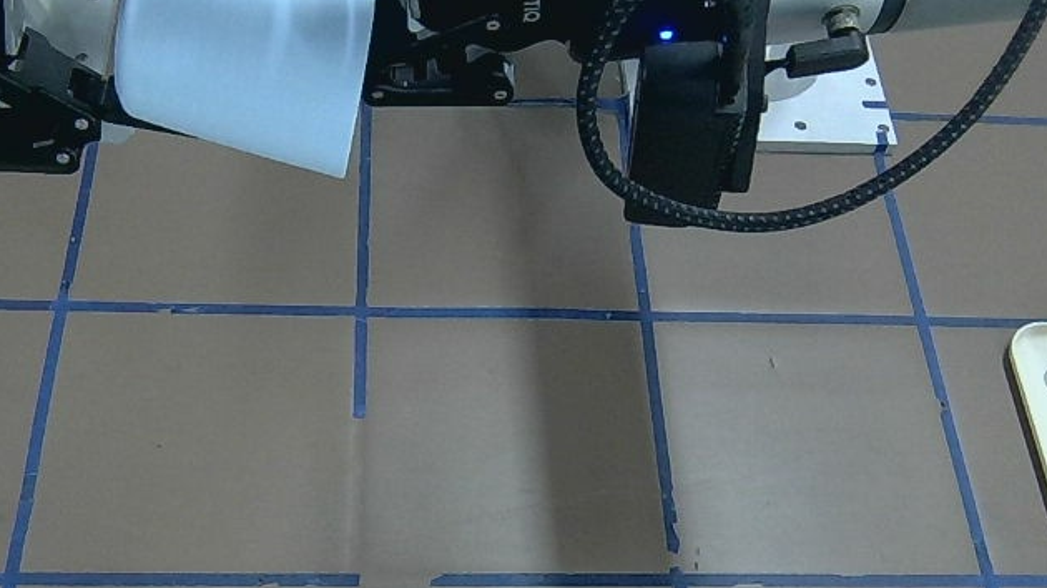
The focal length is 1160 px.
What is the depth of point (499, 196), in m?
1.04
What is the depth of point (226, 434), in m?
0.91
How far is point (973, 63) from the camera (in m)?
1.15
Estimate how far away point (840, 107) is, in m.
1.09
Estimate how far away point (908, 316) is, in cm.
99.1
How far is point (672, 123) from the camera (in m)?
0.34
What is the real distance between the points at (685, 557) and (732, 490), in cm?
7.1
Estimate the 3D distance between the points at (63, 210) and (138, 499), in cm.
29.1
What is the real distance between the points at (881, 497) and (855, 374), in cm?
11.2
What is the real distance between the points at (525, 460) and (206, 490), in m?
0.25
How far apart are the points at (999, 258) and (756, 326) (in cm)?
24.4
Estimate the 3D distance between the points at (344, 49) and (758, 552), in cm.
59.7
